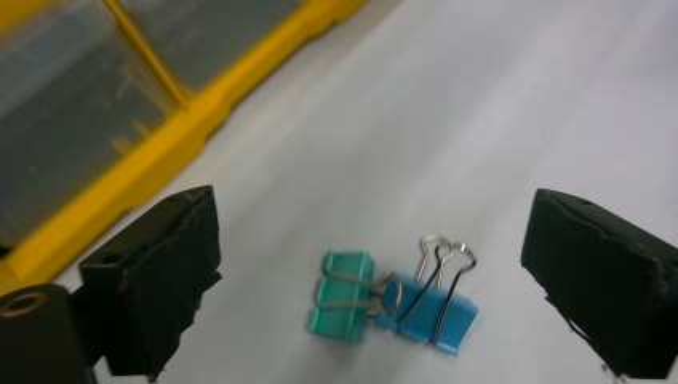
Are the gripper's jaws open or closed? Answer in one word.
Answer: Open
Which is nearer in depth, the green binder clip at 347,295 or the surface at 637,111? Reply in plain English.
Answer: The green binder clip at 347,295 is closer to the camera.
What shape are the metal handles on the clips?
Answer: They are thin wire loops with rounded ends.
Estimate the camera's range to the surface at 83,72. Give it in m. Reply in plain English.
Answer: Approximately 0.153 metres.
How far does the surface at 358,268 lie from the point of view of this shot, in m? Reply in plain English.
Answer: Maybe 0.169 metres.
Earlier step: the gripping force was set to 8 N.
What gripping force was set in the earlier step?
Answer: The gripping force was set to 8 N.
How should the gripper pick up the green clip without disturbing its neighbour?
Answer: Close the jaws gently on its solid green body, keeping clear of the wire loops that overlap the clip beside it.
Give me the depth of the blue binder clip at 427,309. Give it in m. Reply in plain English.
Answer: Estimated at 0.163 metres.
